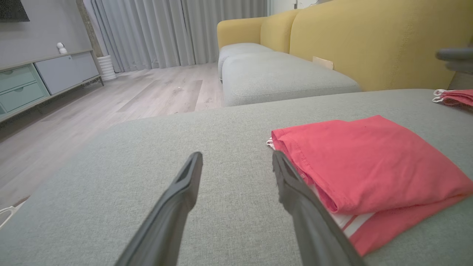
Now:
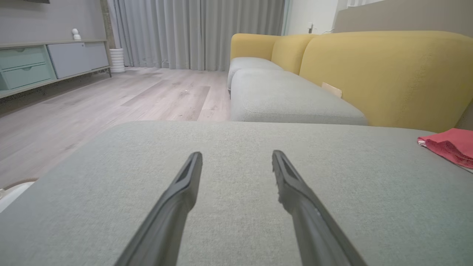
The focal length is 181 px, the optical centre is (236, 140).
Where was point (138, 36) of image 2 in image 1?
[124, 40]
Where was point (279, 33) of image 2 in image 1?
[265, 14]
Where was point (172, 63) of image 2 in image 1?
[161, 62]
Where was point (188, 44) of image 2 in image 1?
[175, 40]
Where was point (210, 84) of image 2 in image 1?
[202, 77]
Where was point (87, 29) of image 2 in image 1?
[71, 41]
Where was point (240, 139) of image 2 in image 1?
[228, 122]
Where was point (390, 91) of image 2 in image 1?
[380, 53]
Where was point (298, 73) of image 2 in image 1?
[288, 52]
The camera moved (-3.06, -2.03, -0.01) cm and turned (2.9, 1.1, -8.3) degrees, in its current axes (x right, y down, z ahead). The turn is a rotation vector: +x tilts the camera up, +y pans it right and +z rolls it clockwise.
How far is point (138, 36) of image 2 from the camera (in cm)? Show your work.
In image 1: (124, 40)
Lens distortion: small
Corrected for the turn = (124, 40) rotated by (-2.9, -1.1, 8.3) degrees = (137, 36)
Shift in x = 137 - 138 = -1 px, too small to triangulate
Depth by eye ≈ 333.6 cm
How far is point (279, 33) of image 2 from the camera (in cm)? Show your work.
In image 1: (265, 14)
Lens distortion: small
Corrected for the turn = (265, 14) rotated by (-2.9, -1.1, 8.3) degrees = (277, 33)
Shift in x = 277 - 279 = -2 px, too small to triangulate
Depth by eye ≈ 341.0 cm
